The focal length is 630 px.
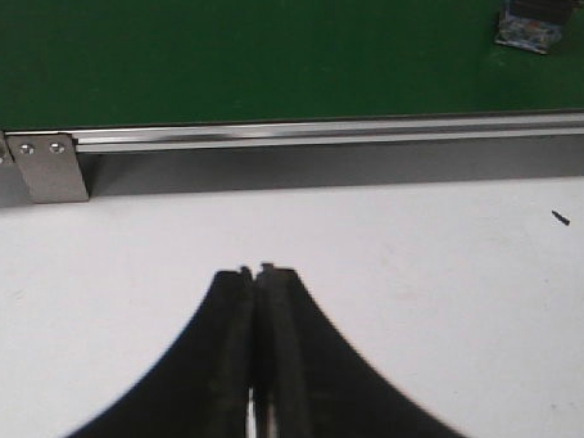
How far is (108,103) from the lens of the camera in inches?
13.39

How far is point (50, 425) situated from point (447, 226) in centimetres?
25.5

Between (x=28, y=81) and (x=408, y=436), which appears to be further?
(x=28, y=81)

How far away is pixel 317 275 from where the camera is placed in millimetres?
380

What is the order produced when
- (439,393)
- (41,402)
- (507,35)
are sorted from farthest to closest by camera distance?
(507,35) → (439,393) → (41,402)

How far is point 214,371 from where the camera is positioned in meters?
0.083

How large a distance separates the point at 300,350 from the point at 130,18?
0.333 m

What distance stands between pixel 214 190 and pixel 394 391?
329 mm

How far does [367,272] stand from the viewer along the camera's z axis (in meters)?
0.384

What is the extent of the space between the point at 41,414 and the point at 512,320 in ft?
0.864

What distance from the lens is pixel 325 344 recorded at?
91 millimetres

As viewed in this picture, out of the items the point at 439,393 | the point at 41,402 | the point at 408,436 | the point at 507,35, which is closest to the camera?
the point at 408,436

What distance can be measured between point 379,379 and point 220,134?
273mm

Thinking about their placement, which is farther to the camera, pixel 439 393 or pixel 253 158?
pixel 253 158

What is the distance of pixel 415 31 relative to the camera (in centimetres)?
39.2

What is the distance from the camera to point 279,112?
0.349 m

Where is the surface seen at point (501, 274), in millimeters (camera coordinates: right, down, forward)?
(125, 32, 393)

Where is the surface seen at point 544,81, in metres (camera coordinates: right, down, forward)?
(0.149, -0.082, 0.380)

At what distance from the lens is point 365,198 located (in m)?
0.410

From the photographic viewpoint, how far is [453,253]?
0.397 meters

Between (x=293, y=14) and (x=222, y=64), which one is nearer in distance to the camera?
(x=222, y=64)

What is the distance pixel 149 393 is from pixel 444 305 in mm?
322

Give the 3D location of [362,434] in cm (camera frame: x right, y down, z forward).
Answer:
(0.7, 2.3, 7.0)
